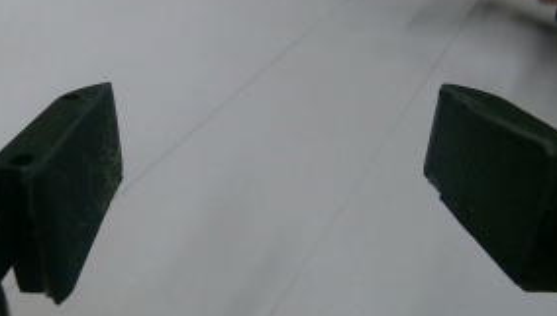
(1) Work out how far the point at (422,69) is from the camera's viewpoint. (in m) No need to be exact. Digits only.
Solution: 0.32
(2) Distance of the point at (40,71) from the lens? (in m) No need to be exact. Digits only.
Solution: 0.25
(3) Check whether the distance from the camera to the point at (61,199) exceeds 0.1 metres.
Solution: Nope.
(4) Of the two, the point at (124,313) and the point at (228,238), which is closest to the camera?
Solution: point at (124,313)
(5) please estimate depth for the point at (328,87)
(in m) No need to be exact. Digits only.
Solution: 0.29
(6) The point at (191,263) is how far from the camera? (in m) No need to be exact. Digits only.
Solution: 0.19
